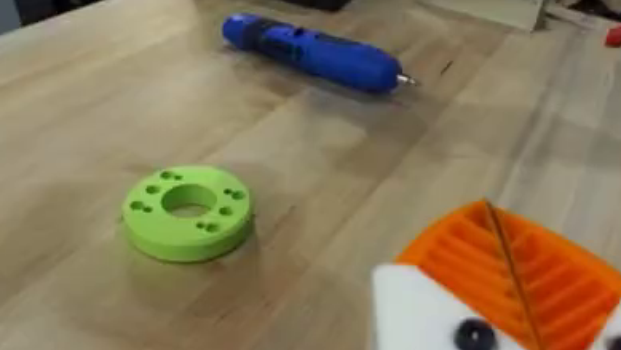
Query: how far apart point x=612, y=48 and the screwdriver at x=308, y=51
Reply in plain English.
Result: That's roughly 45.1 centimeters.
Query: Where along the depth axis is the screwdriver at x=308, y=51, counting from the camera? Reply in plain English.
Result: Its depth is about 61.4 centimeters.
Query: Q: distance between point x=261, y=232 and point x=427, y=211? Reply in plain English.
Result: I get 13.5 centimeters.
